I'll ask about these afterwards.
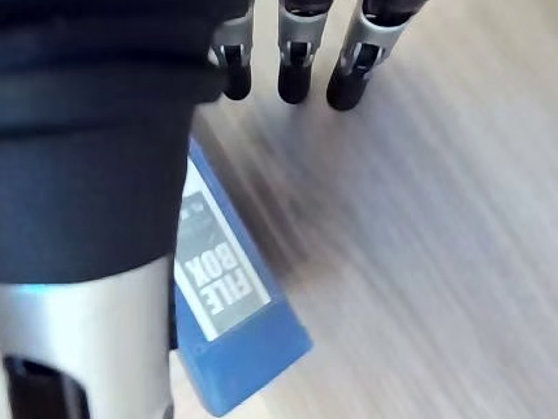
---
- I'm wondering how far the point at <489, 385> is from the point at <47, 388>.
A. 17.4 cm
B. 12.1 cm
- A
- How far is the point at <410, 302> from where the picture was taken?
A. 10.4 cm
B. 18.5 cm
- B
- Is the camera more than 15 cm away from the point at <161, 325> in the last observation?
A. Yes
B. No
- B
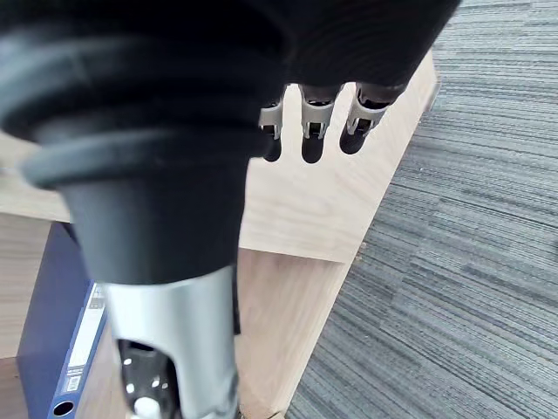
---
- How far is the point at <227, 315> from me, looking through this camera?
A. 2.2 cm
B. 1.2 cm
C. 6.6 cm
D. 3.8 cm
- C
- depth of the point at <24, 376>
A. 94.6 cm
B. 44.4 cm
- B
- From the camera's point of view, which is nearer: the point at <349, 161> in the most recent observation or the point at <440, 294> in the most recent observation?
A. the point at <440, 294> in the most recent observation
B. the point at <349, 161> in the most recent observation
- B
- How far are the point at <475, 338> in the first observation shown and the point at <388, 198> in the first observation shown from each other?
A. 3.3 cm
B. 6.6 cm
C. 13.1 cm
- B
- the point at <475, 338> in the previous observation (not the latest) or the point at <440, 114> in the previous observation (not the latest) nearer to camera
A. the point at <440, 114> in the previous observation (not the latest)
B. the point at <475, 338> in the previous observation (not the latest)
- A
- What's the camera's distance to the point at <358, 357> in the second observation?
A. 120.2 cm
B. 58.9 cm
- B
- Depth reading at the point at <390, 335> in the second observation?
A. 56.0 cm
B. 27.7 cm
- A
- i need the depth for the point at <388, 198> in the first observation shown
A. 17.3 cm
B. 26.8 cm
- A
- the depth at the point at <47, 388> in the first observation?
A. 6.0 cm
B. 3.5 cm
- A
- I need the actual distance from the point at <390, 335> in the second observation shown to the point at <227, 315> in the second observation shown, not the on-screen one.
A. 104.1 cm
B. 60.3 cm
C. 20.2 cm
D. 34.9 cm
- B
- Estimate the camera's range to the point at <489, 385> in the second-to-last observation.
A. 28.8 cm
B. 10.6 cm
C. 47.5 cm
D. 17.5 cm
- D
